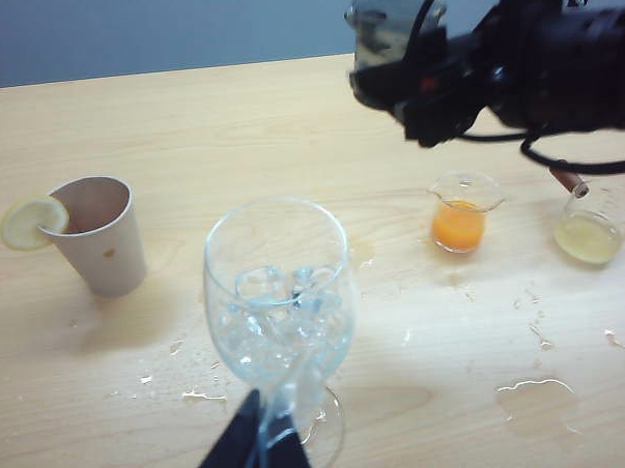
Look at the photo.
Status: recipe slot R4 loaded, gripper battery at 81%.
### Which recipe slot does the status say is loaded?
Slot R4

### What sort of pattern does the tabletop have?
Light wood grain

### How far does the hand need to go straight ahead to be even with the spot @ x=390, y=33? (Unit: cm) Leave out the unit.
25.1

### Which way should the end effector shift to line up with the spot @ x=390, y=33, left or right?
right

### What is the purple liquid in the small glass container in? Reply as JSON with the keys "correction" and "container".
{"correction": "the liquid is orange, not purple", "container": "small clear glass beaker with a spout"}

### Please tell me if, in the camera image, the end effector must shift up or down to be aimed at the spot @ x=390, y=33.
up

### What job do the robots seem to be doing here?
They seem to be preparing an iced drink in a stemmed glass.

